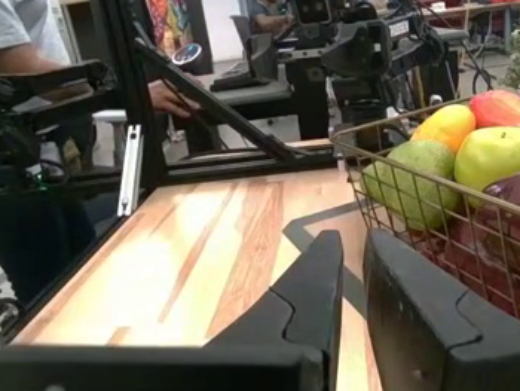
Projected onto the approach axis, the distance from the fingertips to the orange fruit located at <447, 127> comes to 29.7cm.
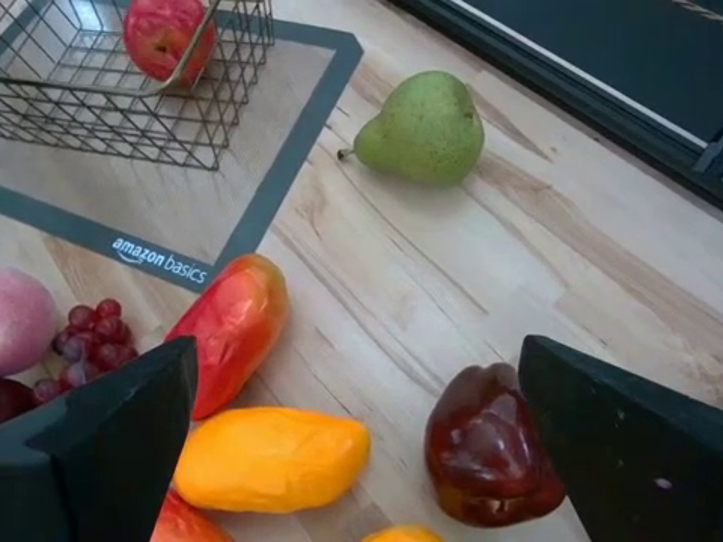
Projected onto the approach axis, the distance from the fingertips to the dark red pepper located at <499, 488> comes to 8.8cm.
